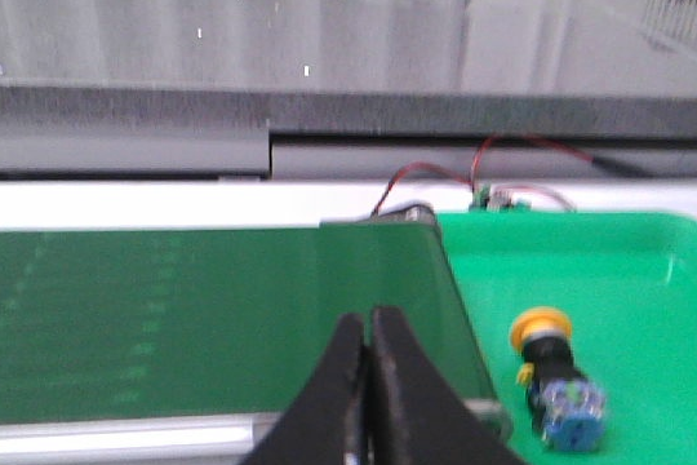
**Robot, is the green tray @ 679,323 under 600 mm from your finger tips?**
yes

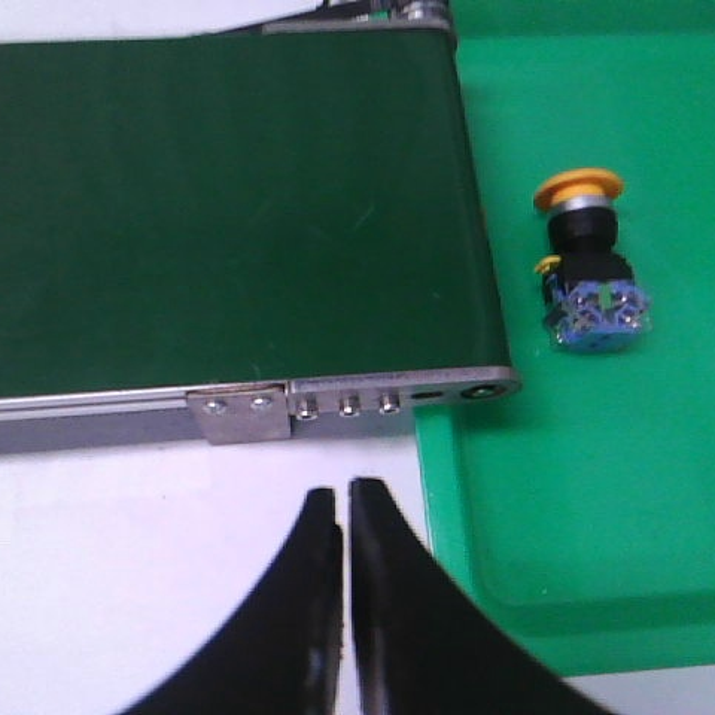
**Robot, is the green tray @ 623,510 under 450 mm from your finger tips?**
yes

